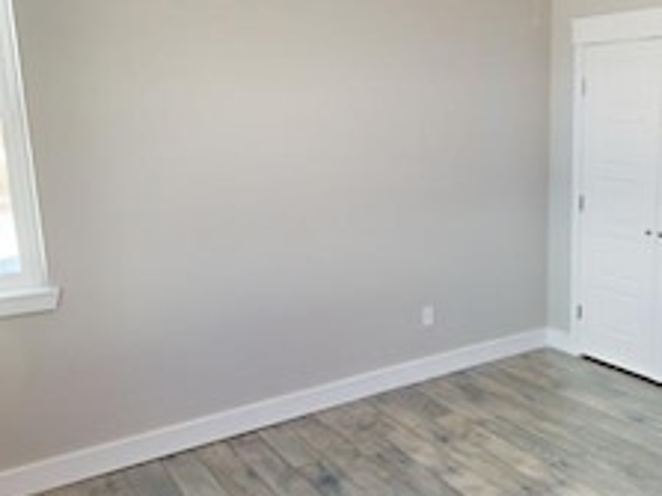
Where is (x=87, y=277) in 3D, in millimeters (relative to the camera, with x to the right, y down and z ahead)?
(-955, 123, 3269)

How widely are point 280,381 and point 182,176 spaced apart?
1146 millimetres

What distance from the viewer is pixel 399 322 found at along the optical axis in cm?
402

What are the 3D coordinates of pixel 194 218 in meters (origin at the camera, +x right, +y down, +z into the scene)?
(-0.56, -0.14, 3.43)

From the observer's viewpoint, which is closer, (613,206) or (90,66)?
(90,66)

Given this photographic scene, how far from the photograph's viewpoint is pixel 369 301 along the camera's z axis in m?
3.92

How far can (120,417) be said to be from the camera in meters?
3.42

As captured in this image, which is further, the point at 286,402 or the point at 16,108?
the point at 286,402

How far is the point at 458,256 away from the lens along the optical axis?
4.13 m

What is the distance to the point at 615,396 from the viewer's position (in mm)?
3614

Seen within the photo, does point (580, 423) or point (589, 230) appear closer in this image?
point (580, 423)

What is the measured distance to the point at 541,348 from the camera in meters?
4.47

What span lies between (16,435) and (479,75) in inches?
113

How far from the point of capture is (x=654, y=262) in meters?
3.66

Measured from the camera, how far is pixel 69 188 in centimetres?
319

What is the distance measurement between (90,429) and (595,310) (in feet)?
9.14

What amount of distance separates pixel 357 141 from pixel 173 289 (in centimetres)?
116

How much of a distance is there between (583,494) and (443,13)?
261 centimetres

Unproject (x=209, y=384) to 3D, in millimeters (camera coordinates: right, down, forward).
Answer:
(-518, 654, 3582)

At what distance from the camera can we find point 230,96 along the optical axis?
341cm

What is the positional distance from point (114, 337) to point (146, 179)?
0.70m
